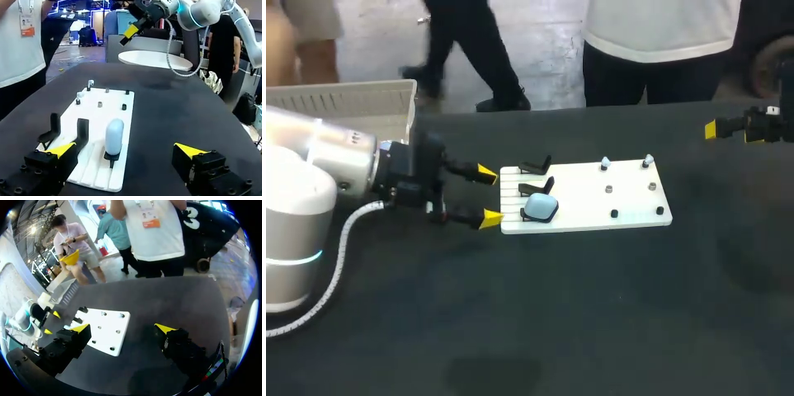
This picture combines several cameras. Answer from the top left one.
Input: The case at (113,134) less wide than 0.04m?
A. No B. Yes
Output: B. Yes
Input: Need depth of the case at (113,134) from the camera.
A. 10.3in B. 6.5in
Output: B. 6.5in
